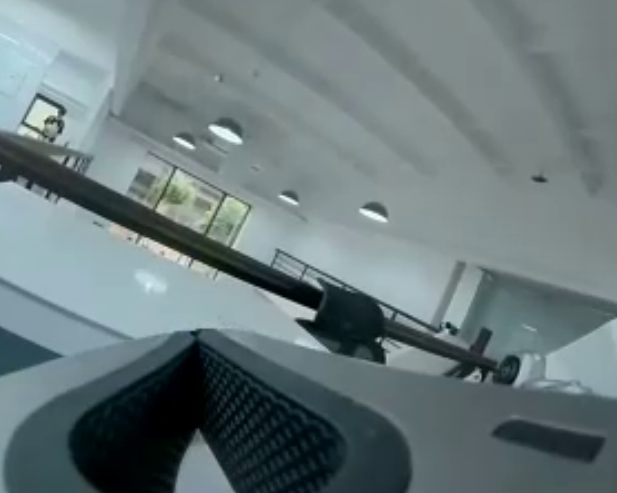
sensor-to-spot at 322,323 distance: 1.07 m
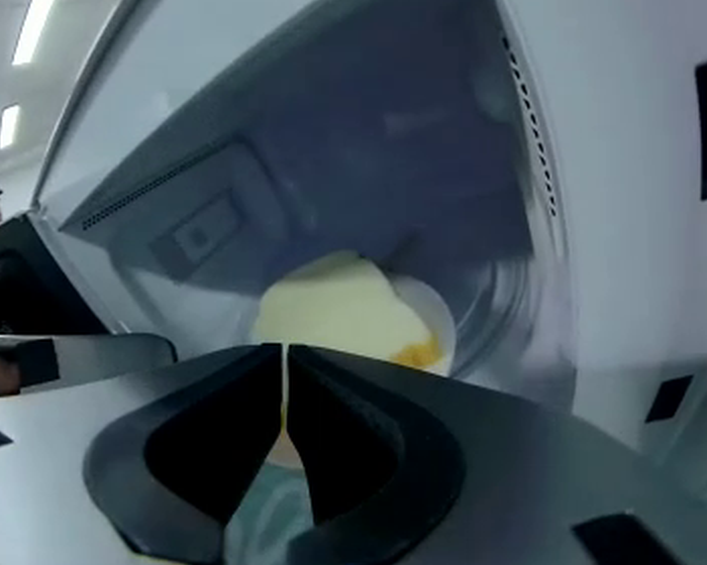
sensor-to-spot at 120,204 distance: 0.20 m
